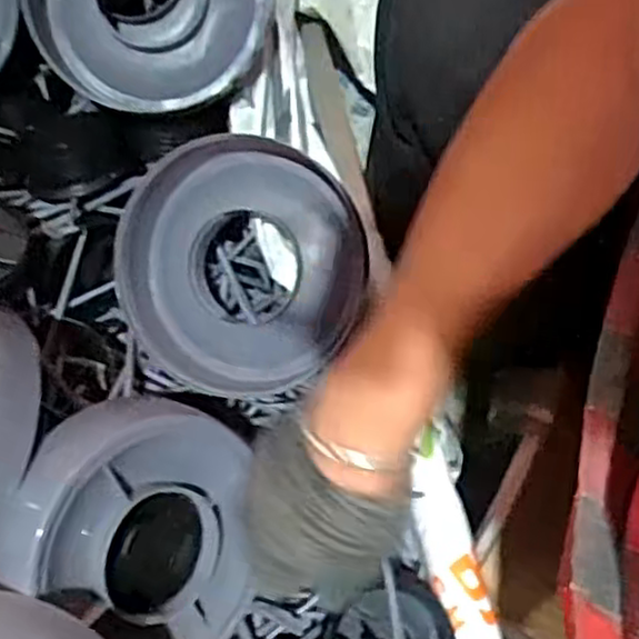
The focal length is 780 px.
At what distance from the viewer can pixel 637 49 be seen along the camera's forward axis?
0.30 m

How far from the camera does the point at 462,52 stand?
1.244ft

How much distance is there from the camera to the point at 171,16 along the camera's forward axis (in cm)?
56.6

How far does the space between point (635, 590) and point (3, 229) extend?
0.41 meters

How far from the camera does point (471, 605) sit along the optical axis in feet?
1.50

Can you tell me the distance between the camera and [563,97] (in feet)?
1.03

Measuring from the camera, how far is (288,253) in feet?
1.69

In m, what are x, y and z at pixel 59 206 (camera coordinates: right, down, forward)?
(-0.180, -0.079, 0.537)

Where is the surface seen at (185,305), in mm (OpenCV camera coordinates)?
(-88, -9, 510)

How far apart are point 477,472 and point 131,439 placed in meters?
0.42

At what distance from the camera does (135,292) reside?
0.51 m

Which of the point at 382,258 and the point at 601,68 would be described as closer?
the point at 601,68

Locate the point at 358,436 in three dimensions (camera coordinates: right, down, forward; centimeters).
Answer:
(1.7, 5.1, 34.3)

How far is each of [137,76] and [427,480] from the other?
13.10 inches

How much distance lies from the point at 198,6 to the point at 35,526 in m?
0.38

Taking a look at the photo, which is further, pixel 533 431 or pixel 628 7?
pixel 533 431

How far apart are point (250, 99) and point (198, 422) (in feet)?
0.79

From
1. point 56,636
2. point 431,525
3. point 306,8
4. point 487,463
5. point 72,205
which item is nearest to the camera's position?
point 56,636

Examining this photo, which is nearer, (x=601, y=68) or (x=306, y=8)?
(x=601, y=68)

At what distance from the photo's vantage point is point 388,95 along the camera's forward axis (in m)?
0.47

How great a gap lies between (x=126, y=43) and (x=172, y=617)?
1.220 ft

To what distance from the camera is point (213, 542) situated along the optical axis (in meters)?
0.44

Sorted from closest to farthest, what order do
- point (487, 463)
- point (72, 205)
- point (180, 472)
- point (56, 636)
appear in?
1. point (56, 636)
2. point (180, 472)
3. point (72, 205)
4. point (487, 463)
